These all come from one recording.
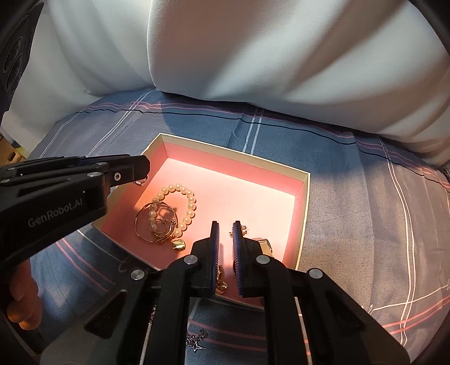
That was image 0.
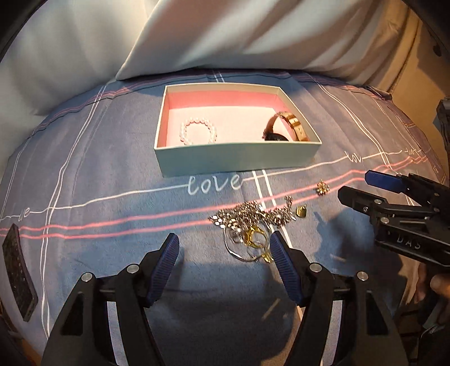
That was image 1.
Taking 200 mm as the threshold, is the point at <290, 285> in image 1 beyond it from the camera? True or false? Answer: false
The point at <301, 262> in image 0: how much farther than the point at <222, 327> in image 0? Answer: 37 mm
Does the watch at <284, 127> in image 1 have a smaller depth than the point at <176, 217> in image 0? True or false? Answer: false
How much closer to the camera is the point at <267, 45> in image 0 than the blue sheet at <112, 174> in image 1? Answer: 44 mm
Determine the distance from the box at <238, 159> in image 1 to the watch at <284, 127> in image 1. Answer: 140 mm
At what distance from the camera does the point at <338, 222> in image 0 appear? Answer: 185 mm
